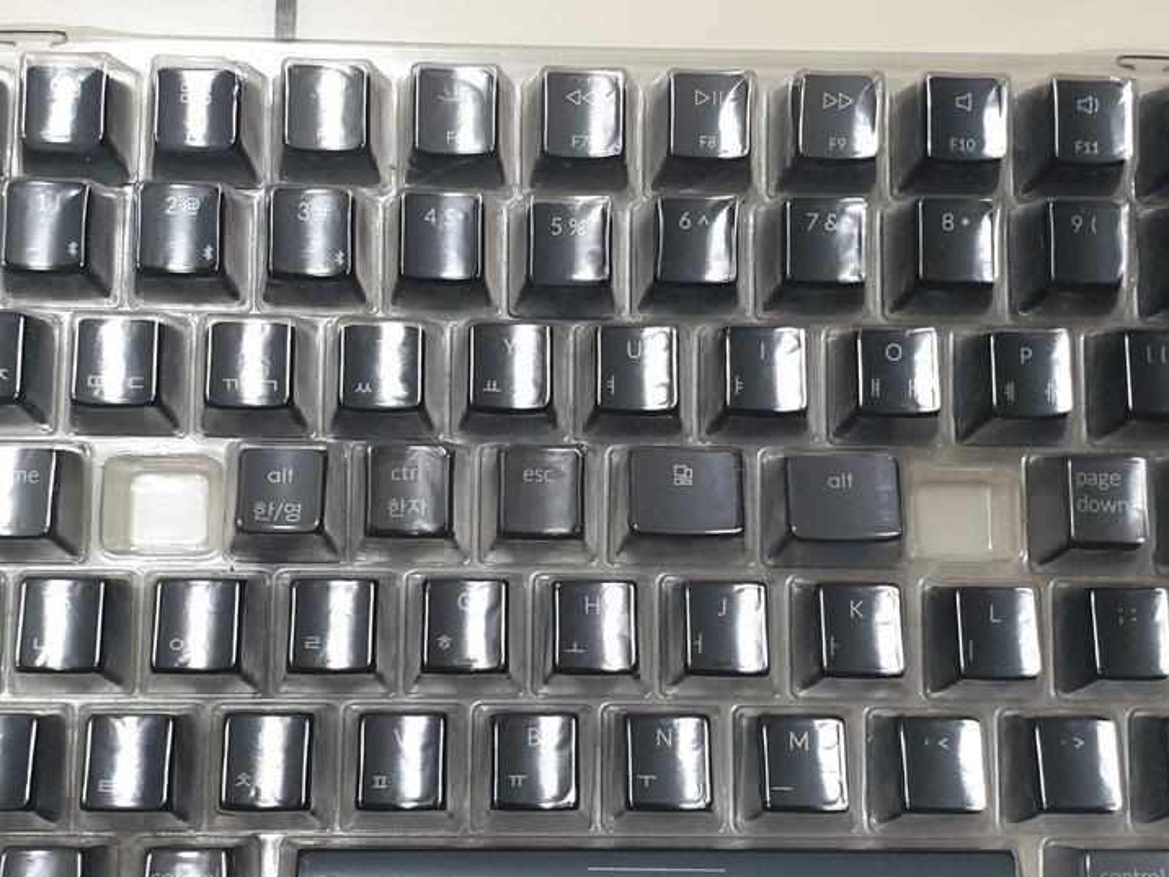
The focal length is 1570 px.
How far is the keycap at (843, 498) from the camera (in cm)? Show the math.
Edge pixels: (784, 498), (901, 498)
Actual size ≈ 1.9 cm
Size in pixels = 901 - 784 = 117 px
Distance from the camera = focal length * actual size / size in pixels = 1570 * 1.9 / 117 = 25.5 cm
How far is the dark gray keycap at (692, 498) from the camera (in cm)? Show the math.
Edge pixels: (627, 492), (743, 492)
Actual size ≈ 1.9 cm
Size in pixels = 743 - 627 = 116 px
Distance from the camera = focal length * actual size / size in pixels = 1570 * 1.9 / 116 = 25.7 cm
